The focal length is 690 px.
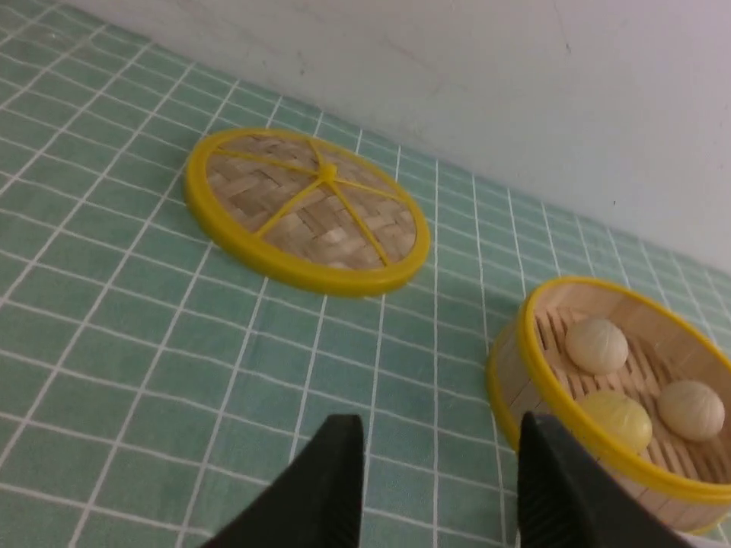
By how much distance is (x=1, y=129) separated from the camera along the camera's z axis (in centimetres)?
57.0

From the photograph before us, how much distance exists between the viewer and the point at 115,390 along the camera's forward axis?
424 mm

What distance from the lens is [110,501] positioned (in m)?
0.372

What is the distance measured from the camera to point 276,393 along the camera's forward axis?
1.525ft

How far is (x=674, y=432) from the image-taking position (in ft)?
1.773

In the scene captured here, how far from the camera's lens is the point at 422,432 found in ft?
1.587

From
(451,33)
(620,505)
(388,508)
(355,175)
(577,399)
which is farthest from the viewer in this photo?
(451,33)

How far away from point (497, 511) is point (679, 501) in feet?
0.405

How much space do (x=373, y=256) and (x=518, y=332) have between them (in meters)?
0.144

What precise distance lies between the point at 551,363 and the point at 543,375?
80 mm

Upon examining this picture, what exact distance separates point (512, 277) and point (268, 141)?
10.74 inches

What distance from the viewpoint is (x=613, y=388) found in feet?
1.838

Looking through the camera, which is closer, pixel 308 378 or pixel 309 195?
pixel 308 378

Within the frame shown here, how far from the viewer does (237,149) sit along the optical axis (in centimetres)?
63.1

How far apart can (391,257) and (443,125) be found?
0.905 feet

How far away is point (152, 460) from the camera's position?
1.304 ft

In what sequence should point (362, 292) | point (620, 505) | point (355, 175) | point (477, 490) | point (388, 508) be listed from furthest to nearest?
point (355, 175)
point (362, 292)
point (477, 490)
point (388, 508)
point (620, 505)

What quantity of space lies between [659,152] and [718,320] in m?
0.211

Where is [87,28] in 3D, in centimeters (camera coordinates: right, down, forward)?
(-28.8, -25.6, 74.7)

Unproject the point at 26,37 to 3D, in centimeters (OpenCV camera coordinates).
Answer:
(-32.2, -22.6, 68.8)

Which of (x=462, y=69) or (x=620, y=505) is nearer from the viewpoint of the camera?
(x=620, y=505)

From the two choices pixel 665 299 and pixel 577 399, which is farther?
pixel 665 299

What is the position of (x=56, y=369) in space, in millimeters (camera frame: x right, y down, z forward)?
(-181, 56, 421)
